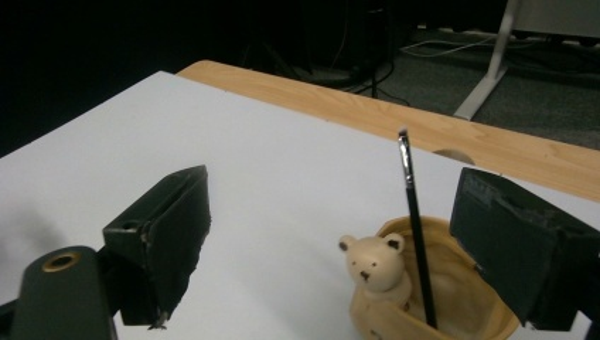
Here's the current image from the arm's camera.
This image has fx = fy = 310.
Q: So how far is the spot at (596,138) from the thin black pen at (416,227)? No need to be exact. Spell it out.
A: One hundred forty-three centimetres.
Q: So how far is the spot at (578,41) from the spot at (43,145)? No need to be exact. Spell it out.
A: Two hundred twenty centimetres.
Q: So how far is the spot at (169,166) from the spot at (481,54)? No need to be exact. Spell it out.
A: One hundred eighty-five centimetres.
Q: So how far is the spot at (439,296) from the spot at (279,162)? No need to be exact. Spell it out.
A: Twenty-one centimetres.
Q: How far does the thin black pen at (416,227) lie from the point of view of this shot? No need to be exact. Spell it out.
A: Seventeen centimetres.
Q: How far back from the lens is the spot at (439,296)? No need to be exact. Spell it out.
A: Twenty-one centimetres.
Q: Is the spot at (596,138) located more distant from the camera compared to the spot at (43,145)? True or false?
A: True.
